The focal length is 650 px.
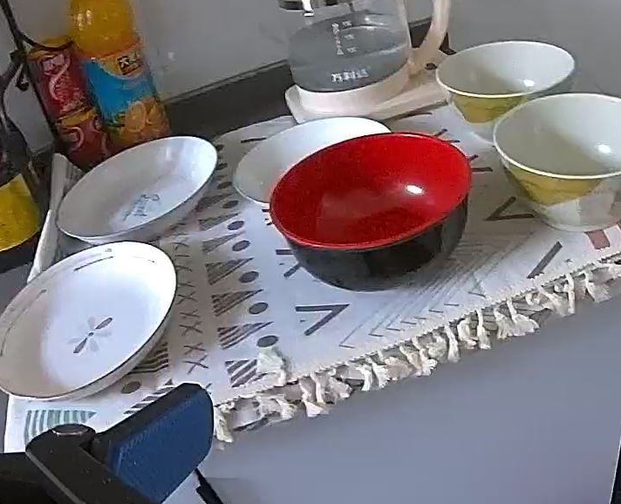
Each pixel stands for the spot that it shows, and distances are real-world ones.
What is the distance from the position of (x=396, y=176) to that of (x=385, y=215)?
3.7 centimetres

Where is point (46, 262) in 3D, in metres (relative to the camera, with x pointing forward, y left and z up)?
(0.662, 0.286, -0.013)

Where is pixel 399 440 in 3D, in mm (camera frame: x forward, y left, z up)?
(606, -83, -182)

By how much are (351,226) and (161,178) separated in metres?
0.307

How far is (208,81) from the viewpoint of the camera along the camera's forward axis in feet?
2.881

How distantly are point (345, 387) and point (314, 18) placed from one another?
412mm

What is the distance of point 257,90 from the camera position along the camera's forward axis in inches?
34.35

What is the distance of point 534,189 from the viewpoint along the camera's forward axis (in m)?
0.494

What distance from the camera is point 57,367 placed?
54.2cm

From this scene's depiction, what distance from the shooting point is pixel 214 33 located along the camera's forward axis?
0.844 m

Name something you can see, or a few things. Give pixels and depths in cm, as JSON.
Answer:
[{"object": "red-and-black bowl", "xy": [371, 207], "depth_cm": 56.7}]

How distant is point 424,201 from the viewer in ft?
1.775

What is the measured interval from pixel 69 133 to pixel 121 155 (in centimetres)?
8.5

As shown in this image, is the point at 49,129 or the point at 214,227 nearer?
the point at 214,227

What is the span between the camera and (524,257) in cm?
51.7

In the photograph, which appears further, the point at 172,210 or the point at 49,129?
the point at 49,129

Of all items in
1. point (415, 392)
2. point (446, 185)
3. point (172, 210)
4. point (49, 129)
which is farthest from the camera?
point (49, 129)

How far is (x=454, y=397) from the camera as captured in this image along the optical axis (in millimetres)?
591
